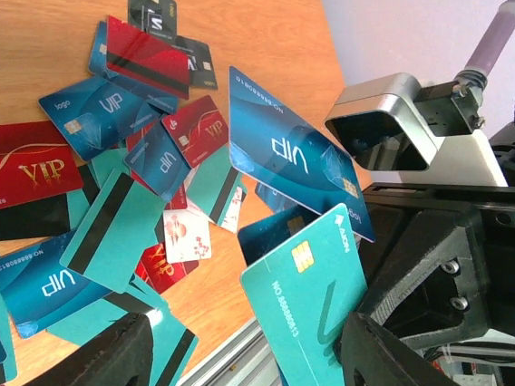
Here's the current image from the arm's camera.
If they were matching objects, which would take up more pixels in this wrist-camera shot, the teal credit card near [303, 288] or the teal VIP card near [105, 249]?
the teal credit card
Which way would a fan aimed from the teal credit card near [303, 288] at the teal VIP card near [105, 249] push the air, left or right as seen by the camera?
left
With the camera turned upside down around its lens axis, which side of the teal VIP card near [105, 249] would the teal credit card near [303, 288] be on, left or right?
left
